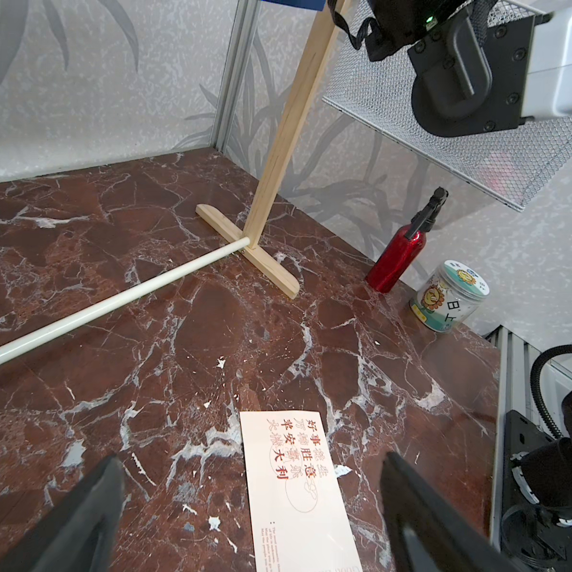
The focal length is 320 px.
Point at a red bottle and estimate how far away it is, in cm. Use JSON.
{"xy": [421, 226], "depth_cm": 46.4}
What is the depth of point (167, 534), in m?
0.25
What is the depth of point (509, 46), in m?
0.20
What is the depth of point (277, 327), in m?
0.43
